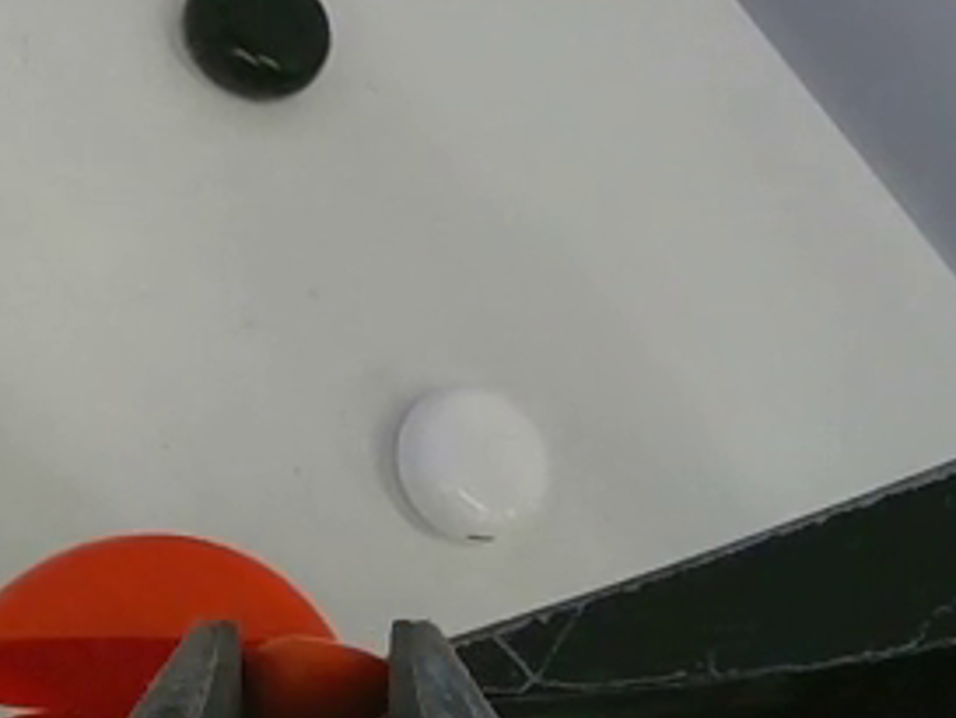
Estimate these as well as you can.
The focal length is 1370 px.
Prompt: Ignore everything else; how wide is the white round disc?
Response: 1.8 in.

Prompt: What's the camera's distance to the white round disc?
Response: 16.0 in.

